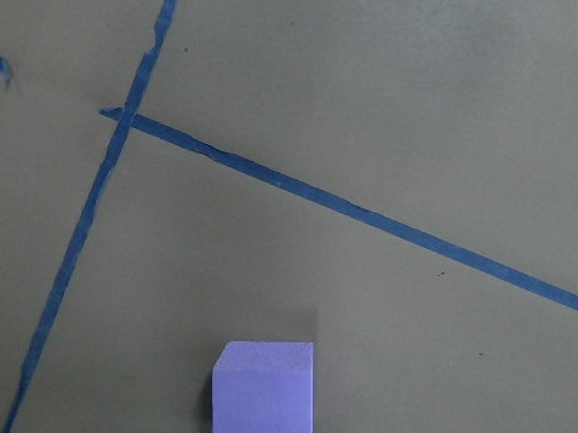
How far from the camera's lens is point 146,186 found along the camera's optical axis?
1.288ft

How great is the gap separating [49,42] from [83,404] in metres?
0.251

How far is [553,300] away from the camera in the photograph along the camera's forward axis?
38.1 cm

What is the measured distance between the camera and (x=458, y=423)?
389mm

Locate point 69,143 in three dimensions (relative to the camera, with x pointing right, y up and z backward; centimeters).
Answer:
(-14.9, 5.0, -39.4)

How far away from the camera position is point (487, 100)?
1.234 ft

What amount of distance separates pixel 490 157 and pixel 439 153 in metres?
0.035

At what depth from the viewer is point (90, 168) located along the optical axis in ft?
1.292

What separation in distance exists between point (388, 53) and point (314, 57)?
50 millimetres

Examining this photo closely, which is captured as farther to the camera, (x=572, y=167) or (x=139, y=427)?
(x=139, y=427)

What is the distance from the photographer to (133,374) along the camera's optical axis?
0.400 m

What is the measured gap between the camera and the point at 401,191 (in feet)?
1.256

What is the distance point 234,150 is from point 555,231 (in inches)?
9.02

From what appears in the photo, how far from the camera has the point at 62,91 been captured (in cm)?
39.2

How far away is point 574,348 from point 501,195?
0.401ft

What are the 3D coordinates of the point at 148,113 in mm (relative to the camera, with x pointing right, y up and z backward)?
(-95, 70, -390)

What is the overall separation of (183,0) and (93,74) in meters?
0.078

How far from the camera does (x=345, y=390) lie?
0.393m

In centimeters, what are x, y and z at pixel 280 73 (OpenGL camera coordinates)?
(-0.5, 9.7, -38.3)
